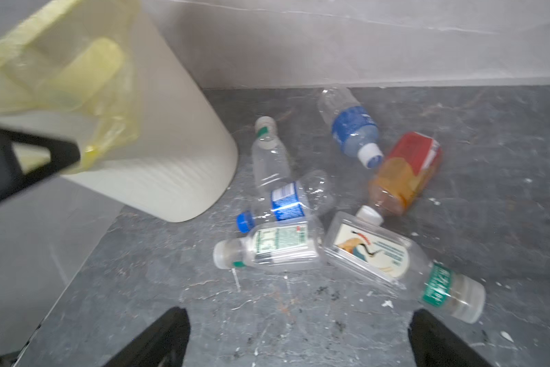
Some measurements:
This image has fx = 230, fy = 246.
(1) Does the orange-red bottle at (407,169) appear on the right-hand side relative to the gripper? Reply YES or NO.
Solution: YES.
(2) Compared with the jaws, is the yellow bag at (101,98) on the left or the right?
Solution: left
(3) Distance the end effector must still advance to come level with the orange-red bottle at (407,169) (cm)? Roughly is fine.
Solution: 20
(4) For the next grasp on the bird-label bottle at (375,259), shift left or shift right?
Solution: right
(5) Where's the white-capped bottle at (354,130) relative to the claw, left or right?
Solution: right
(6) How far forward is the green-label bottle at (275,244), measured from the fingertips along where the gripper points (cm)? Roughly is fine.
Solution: 17
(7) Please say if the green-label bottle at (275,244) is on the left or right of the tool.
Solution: left
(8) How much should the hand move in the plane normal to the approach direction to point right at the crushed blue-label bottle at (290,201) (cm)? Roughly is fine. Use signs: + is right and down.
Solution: (-1, 8)
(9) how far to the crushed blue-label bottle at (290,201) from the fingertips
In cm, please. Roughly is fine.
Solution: 24
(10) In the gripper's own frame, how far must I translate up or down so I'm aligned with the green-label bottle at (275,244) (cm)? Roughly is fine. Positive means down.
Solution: 11
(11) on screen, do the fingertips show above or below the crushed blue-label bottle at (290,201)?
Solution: Below.
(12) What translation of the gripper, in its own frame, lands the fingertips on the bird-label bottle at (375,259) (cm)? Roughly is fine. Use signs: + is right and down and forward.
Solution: (9, 9, 13)
